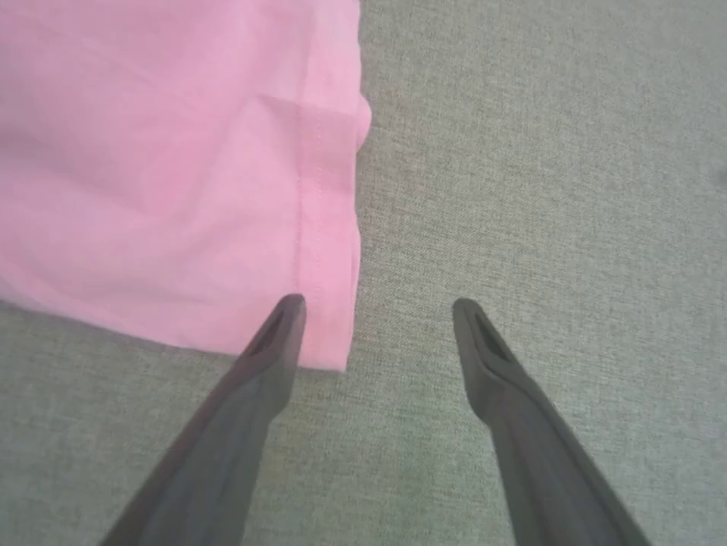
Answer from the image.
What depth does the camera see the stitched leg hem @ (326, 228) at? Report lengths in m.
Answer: Around 0.130 metres
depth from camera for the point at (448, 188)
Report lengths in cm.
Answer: Around 14.9 centimetres
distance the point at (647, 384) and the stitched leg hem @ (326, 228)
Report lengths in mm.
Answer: Around 139 millimetres
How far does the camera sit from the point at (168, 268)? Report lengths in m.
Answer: Around 0.120 metres
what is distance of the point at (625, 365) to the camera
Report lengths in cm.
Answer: Around 14.5 centimetres
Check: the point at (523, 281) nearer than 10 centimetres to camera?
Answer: No
